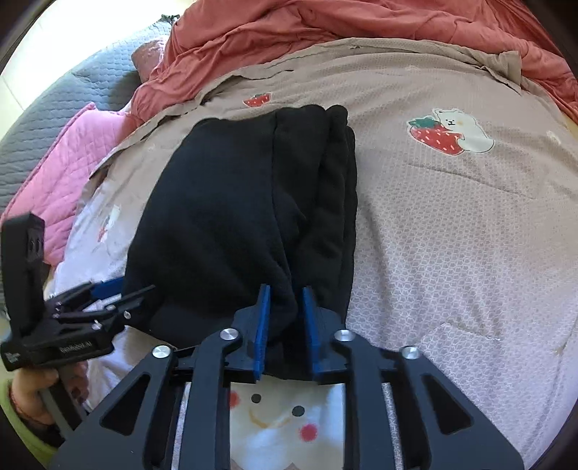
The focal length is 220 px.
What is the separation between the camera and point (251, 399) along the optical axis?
11.7 cm

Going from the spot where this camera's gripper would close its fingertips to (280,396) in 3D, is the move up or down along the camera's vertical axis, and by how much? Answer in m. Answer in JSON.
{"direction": "down", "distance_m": 0.063}

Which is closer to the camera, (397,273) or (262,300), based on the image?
(262,300)

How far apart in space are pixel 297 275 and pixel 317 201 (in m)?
0.051

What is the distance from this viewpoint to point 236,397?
0.121 metres

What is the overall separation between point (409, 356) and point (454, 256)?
0.306 feet

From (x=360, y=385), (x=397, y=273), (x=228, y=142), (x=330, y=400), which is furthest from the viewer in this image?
(x=228, y=142)

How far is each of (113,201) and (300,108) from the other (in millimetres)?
461

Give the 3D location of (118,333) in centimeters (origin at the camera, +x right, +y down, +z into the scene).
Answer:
(-11.8, 6.7, 11.1)

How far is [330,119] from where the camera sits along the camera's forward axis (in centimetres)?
16.2

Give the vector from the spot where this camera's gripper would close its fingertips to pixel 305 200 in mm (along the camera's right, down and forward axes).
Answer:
(11, -61, 13)

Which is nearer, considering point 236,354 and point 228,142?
point 236,354

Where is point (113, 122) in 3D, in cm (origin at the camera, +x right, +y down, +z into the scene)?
(-67.5, -44.8, 57.2)

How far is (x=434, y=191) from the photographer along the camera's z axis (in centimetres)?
14.6

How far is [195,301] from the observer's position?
14.0 centimetres

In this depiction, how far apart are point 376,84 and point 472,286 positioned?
29.7cm

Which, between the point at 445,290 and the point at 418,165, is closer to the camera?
the point at 445,290

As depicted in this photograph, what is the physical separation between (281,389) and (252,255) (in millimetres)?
87

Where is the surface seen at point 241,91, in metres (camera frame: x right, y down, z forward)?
(-0.099, -0.313, 0.392)

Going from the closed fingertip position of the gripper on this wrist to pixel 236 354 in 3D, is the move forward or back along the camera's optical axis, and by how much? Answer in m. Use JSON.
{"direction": "back", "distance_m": 0.059}

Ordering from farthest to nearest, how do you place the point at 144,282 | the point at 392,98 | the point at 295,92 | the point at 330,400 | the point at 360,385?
the point at 295,92, the point at 392,98, the point at 144,282, the point at 330,400, the point at 360,385

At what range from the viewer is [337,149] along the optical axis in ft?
0.512

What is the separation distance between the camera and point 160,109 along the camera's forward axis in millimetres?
488

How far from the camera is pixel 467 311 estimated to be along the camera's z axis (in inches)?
3.82

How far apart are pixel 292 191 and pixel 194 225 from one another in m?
0.071

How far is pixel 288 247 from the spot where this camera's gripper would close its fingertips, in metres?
0.031

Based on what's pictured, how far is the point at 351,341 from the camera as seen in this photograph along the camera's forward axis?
0.072m
